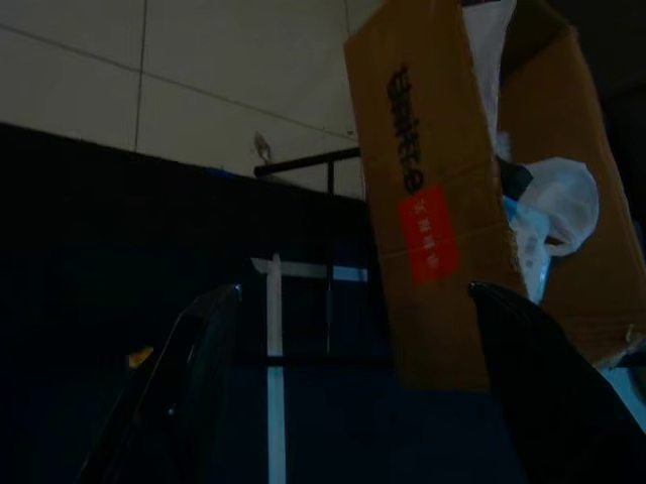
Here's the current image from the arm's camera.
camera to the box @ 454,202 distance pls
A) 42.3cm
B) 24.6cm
A
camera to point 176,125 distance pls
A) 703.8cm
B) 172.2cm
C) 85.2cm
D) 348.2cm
C
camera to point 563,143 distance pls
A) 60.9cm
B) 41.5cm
A
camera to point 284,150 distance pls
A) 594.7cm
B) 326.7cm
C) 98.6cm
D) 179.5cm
C
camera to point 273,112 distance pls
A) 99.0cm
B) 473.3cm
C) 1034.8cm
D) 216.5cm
A
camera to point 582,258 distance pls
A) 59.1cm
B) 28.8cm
A
